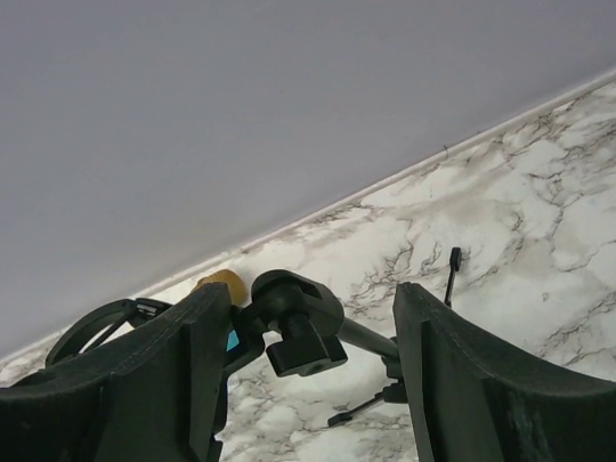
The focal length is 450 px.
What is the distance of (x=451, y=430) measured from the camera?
7.8 centimetres

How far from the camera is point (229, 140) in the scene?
1.287ft

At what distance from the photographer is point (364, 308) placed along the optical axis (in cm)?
43.8

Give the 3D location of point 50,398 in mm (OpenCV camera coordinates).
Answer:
(-32, 21, 57)

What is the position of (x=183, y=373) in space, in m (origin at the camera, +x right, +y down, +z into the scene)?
(-0.027, 0.031, 0.098)

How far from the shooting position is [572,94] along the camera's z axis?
42.3 cm

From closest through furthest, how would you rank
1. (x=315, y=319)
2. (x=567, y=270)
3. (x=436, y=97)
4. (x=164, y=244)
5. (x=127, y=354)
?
(x=127, y=354) → (x=315, y=319) → (x=567, y=270) → (x=436, y=97) → (x=164, y=244)

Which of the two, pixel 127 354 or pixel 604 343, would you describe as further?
pixel 604 343

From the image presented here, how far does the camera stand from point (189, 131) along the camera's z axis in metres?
0.37

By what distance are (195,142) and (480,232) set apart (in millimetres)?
270

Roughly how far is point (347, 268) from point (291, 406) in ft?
0.48

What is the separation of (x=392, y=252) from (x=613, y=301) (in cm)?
19.3

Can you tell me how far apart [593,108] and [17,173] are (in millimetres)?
509

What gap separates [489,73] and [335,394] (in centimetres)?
32.6

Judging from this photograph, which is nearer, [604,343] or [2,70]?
[2,70]

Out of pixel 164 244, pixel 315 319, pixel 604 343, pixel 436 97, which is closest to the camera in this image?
pixel 315 319

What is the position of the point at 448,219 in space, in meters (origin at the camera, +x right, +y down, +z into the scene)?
(0.138, -0.011, 0.432)

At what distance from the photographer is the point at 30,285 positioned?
516 millimetres

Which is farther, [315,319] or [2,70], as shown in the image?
[2,70]

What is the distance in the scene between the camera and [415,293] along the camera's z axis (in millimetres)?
126

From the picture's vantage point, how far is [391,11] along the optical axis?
1.039 feet

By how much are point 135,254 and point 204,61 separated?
275 mm

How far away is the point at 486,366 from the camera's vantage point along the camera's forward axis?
7.6cm
